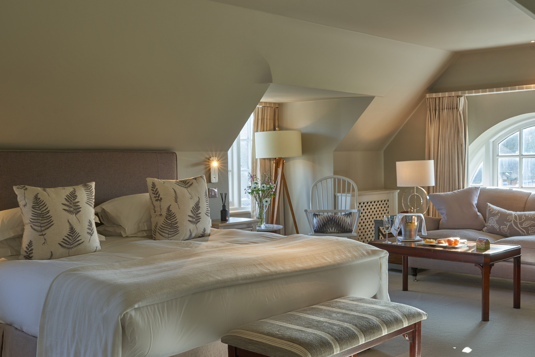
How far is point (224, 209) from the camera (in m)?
4.652
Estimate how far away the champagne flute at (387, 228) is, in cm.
401.2
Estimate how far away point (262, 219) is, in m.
5.332
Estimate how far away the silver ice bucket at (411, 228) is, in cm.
416.4
